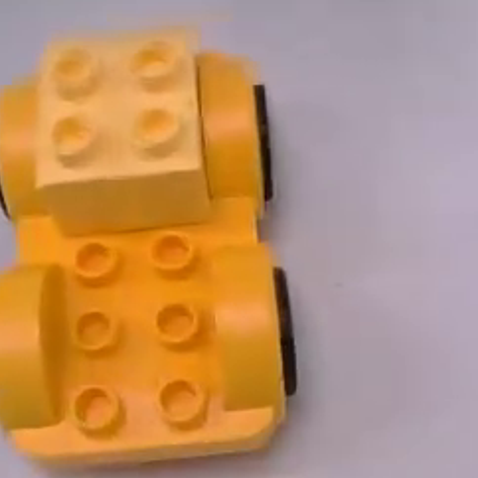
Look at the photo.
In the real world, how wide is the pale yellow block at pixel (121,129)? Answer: 3.1 cm.
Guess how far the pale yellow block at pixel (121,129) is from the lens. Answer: 14.8 cm.
